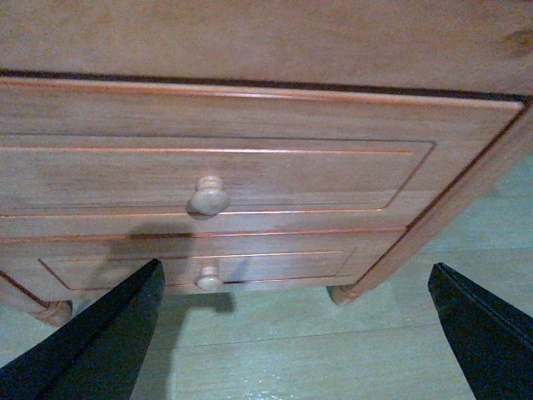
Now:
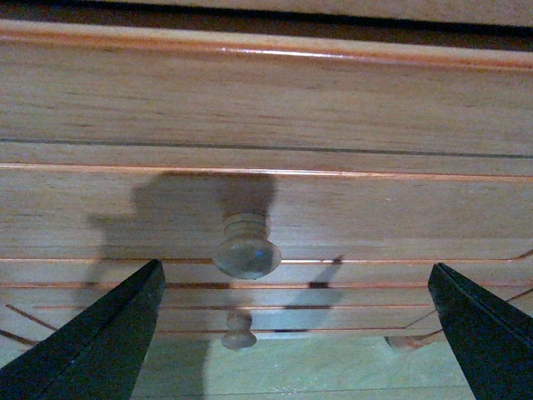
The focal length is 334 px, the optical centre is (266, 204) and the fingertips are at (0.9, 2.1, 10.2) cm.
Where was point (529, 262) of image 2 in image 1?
[393, 210]
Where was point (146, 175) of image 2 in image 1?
[153, 153]
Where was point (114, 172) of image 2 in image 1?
[136, 151]
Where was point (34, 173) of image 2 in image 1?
[91, 153]
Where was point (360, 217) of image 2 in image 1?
[275, 178]
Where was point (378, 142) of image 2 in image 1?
[273, 133]
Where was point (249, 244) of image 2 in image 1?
[209, 194]
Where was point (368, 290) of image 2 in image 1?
[295, 236]
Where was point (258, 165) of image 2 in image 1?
[214, 146]
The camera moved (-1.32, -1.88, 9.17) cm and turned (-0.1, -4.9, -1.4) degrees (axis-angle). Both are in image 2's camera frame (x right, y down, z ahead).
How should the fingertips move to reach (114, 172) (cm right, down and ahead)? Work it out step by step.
Match in image 1: (136, 151)
Lens distortion: small
With the camera's turn undone = (136, 151) rotated by (0.1, 4.9, 1.4) degrees = (169, 149)
Shift in x = 169 - 114 = 55 px
Pixels from centre = 169 - 266 = -97 px
Depth = (focal length * move right - pixels from centre * move ahead) / shift = (334 * (-1.32) - (-97) * 9.17) / 55 = (-440.88 - (-889.49)) / 55 = 448.61 / 55 = 8.2 cm
Right of the camera = (x - centre x) * depth / focal length = (114 - 266) * 8.2 / 334 = -3.7 cm
Down from the camera = (y - centre y) * depth / focal length = (172 - 204) * 8.2 / 334 = -0.8 cm
From the fingertips = (right, down, depth) - fingertips = (-3.7, -0.8, 8.2) - (0.9, 2.1, 10.2) = (-4.6, -2.9, -2.0) cm
If I closed now, would that point be between the fingertips? no
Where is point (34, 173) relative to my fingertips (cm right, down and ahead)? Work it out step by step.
Match in image 1: (91, 153)
Lens distortion: small
With the camera's turn undone = (91, 153) rotated by (0.1, 4.9, 1.4) degrees = (127, 151)
Shift in x = 127 - 34 = 93 px
Pixels from centre = 127 - 266 = -139 px
Depth = (focal length * move right - pixels from centre * move ahead) / shift = (334 * (-1.32) - (-139) * 9.17) / 93 = (-440.88 - (-1274.63)) / 93 = 833.75 / 93 = 9.0 cm
Right of the camera = (x - centre x) * depth / focal length = (34 - 266) * 9.0 / 334 = -6.3 cm
Down from the camera = (y - centre y) * depth / focal length = (173 - 204) * 9.0 / 334 = -0.8 cm
From the fingertips = (right, down, depth) - fingertips = (-6.3, -0.8, 9.0) - (0.9, 2.1, 10.2) = (-7.2, -2.9, -1.2) cm
If I closed now, would that point be between the fingertips? no
